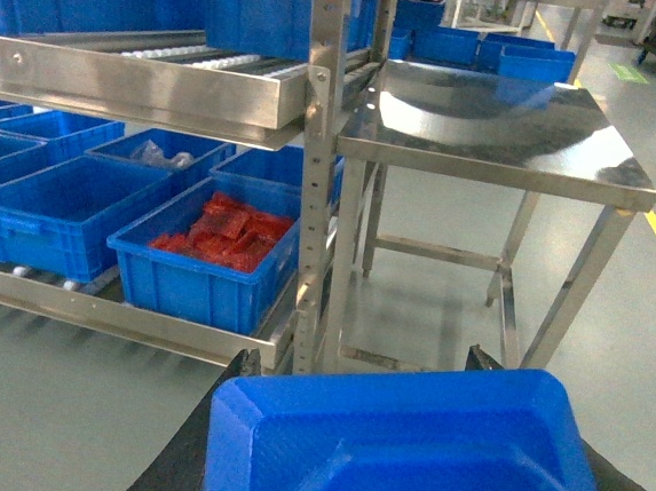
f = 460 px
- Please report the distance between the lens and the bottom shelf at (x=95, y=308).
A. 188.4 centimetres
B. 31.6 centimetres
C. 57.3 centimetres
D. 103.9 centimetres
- D.
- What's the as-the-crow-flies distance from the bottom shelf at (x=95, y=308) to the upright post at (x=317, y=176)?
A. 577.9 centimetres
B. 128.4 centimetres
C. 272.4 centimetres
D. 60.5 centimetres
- D.
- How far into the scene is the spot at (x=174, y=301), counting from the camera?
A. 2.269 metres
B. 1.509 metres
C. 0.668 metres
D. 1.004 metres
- D.
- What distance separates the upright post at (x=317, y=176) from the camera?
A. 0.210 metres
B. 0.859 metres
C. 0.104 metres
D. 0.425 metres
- B.
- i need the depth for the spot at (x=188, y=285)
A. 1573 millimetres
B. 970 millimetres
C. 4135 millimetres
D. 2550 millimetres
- B.
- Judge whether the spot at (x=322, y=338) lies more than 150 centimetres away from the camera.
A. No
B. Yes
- A.
